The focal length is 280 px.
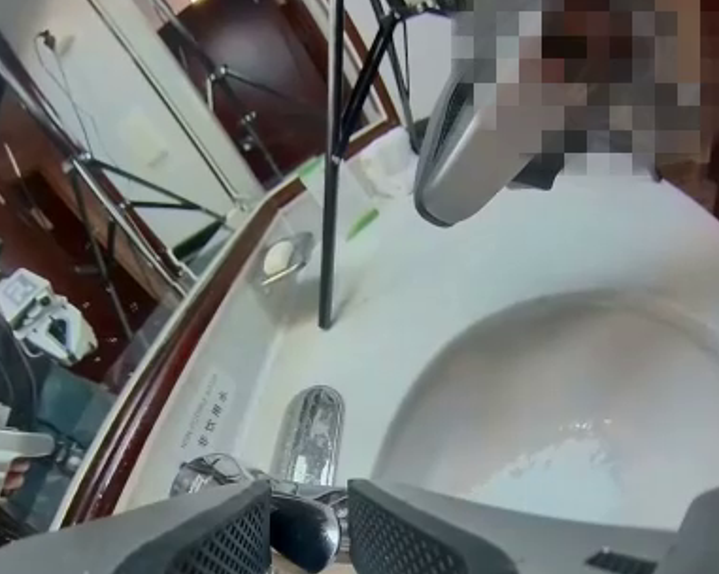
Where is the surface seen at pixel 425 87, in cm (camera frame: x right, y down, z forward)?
(16.0, -45.4, 60.6)

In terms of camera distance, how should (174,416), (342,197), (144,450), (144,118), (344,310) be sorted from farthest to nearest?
(144,118) → (342,197) → (344,310) → (174,416) → (144,450)

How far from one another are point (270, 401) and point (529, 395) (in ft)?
0.84

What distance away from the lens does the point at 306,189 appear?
1.628 ft

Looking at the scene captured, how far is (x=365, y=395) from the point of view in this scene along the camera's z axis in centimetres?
25.5

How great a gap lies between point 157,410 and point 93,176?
522 mm

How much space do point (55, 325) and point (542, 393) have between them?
0.64m

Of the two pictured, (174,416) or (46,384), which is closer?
(174,416)

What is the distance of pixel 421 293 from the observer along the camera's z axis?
0.34 metres

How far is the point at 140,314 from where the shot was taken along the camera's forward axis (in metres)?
0.71

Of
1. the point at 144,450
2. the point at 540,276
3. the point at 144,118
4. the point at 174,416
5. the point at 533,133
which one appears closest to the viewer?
the point at 533,133

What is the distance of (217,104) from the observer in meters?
0.63

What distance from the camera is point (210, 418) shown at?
234mm

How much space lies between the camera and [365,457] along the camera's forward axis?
20.5 centimetres

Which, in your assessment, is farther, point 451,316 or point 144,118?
point 144,118

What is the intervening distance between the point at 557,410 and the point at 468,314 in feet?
0.41

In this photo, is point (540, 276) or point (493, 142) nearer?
point (493, 142)

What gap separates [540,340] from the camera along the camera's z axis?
0.24 m

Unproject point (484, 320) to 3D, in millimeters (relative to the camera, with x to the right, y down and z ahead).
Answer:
(124, 30, 276)

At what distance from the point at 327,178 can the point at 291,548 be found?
31.5 cm

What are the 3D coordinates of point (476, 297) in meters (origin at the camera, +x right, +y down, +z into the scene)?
(0.126, 0.009, 0.304)

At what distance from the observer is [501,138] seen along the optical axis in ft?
0.34

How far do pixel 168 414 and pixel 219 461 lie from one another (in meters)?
0.11
